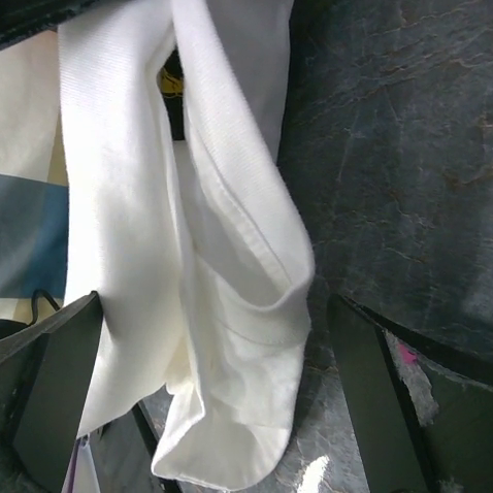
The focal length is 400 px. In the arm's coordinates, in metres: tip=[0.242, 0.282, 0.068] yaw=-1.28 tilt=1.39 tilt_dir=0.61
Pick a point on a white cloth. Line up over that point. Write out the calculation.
White cloth: at (189, 240)
Where the gripper would land: (215, 302)
Offset right in the image ≈ 0.008 m (as if seen from straight overhead; perspective puts the point's pixel left of the landing spot)
Offset up in the image ≈ 0.020 m
Image right, in the arm's axes = (cos(yaw), sin(yaw)) = (cos(-1.28), sin(-1.28)) = (0.287, -0.958)
Image up, in the arm's axes = (-sin(yaw), cos(yaw)) = (0.958, 0.287)
Move = offset right * image right + offset up * image up = 0.008 * (0.287, -0.958) + 0.020 * (0.958, 0.287) = (0.021, -0.002) m
Target = tip + move = (0.242, 0.282) + (0.021, -0.002) = (0.263, 0.280) m
Length of the move = sqrt(0.021^2 + (-0.002)^2) = 0.021 m
Lined up before moving (within 0.02 m)? 0.021 >= 0.02, so no
